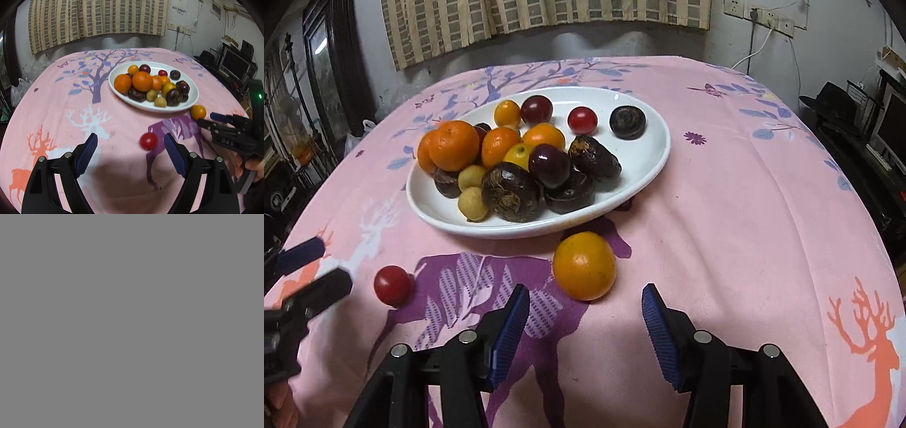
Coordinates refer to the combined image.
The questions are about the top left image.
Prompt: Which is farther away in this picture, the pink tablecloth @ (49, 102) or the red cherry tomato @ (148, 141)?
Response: the pink tablecloth

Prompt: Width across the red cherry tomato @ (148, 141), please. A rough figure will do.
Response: Something like 3 cm.

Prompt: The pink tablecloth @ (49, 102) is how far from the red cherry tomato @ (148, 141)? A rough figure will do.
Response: 28 cm

